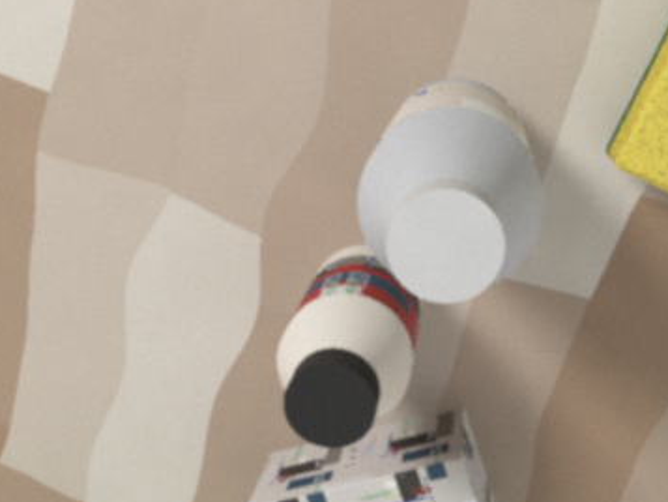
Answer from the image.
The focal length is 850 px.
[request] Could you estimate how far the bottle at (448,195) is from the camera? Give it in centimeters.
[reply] 20.8
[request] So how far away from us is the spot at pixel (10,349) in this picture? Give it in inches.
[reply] 15.7
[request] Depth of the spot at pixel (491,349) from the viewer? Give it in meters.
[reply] 0.363
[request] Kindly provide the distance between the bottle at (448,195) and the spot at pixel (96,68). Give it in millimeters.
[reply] 199
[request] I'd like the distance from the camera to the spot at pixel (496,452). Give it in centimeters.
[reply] 37.7
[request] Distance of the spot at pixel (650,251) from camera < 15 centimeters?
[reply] Nope.
